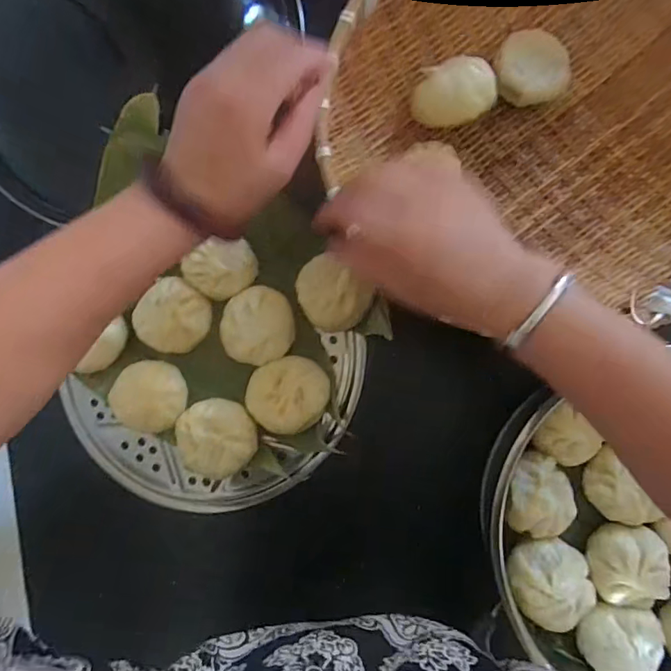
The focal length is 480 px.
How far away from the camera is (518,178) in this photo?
469mm

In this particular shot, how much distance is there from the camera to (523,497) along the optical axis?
42.0 cm

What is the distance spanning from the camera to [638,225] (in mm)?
439

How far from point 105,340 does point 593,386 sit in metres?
0.419

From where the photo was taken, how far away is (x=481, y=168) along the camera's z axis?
47.3cm

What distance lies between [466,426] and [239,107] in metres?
0.369

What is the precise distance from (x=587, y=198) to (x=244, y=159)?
0.350 meters

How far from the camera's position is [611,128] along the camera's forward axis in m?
0.461

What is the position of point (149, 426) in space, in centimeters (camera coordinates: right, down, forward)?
(-17.5, 8.6, 44.9)

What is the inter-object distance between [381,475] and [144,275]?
1.219 feet

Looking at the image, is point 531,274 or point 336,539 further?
point 336,539

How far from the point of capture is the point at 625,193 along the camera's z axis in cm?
45.2

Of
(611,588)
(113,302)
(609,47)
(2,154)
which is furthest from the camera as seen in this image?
(2,154)

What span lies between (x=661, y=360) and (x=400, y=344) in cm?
29.7

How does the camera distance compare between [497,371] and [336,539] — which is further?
[336,539]

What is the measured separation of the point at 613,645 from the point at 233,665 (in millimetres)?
327

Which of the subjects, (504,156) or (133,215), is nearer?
(133,215)

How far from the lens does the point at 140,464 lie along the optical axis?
0.480 meters

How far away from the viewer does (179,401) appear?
45.9cm

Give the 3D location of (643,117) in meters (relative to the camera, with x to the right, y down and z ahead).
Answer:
(0.292, -0.207, 0.452)

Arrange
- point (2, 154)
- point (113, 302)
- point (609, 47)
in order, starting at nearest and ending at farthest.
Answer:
point (113, 302), point (609, 47), point (2, 154)

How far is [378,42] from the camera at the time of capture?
43.9 cm

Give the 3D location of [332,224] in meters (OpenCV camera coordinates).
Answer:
(-0.002, -0.077, 0.328)
